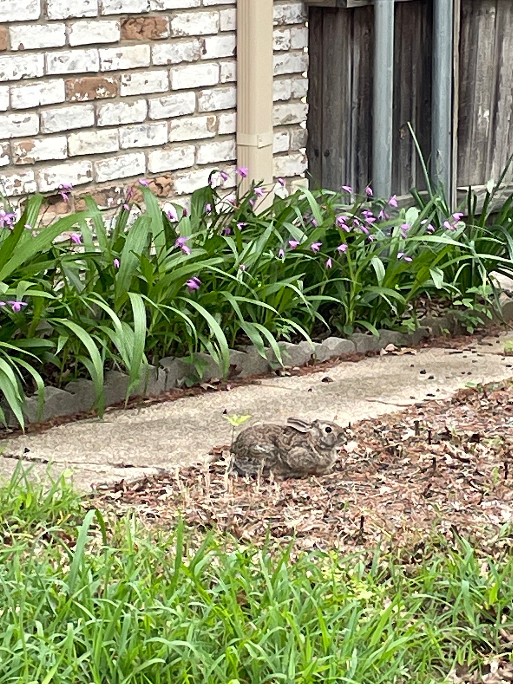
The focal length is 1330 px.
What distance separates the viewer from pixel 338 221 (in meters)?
6.26

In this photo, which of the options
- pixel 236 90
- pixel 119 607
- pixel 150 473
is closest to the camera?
pixel 119 607

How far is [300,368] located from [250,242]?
0.59 meters

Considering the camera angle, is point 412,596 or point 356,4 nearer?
point 412,596

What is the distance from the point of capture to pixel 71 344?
16.9 feet

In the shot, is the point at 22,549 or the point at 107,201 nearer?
the point at 22,549

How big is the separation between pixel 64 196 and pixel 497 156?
127 inches

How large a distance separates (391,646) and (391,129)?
4396 mm

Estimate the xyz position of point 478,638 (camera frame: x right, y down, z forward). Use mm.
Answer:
(547, 729, 3287)

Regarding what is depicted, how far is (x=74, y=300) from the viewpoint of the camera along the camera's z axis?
203 inches

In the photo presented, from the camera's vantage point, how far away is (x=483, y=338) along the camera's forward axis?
653 cm

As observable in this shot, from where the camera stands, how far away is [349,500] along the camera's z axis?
4156mm

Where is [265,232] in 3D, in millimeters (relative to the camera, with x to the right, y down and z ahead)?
(41, -492, 5992)

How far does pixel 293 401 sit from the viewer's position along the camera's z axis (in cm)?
530

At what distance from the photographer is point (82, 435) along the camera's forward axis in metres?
4.84

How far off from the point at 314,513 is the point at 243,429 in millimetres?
864

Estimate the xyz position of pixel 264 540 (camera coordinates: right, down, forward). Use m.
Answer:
(0.02, 0.56, 3.75)

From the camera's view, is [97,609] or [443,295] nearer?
[97,609]

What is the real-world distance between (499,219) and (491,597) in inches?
161

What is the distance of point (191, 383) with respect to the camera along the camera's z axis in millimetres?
5484

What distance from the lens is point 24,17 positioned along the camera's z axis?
593 cm

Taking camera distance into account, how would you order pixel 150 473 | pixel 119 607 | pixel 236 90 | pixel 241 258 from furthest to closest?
pixel 236 90
pixel 241 258
pixel 150 473
pixel 119 607

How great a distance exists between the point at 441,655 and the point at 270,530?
0.82m
